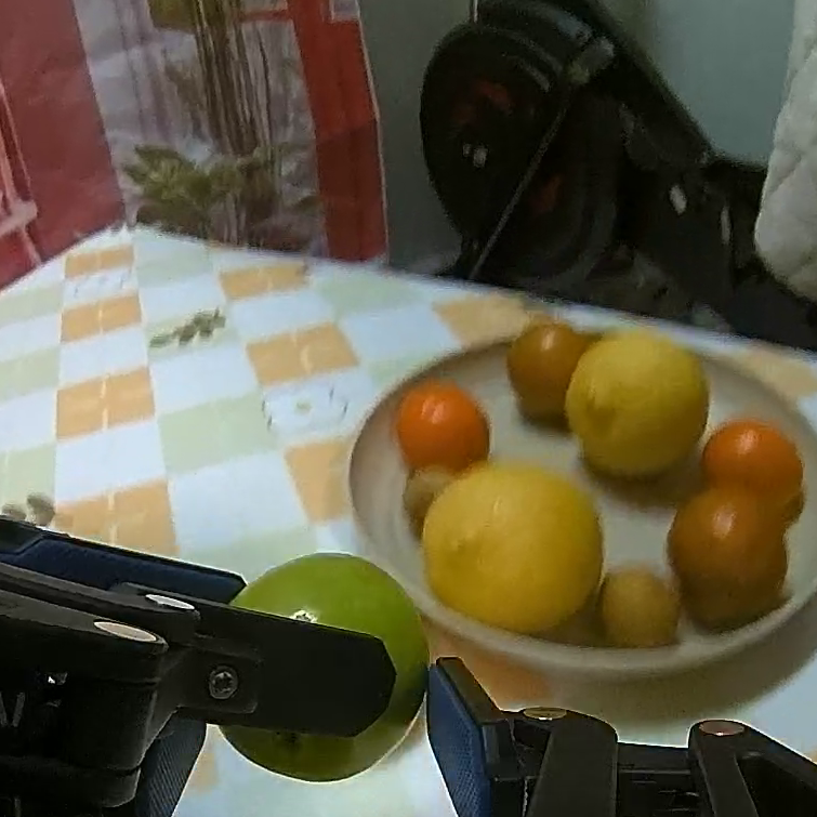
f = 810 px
Need depth of the orange at (439,422) from the camera. -> Roughly 31.5 cm.
Does the green fruit at (331,589) or the exercise bike at (559,148) sit farther from the camera? -> The exercise bike.
What's the camera depth reading for the small yellow fruit at (512,540)? -> Roughly 23.2 cm.
What width must the gripper clear to close on the orange at (439,422)? -> Roughly 3.7 cm.
Edge to edge, how wide is the small yellow fruit at (512,540)? -> Roughly 5.8 cm.
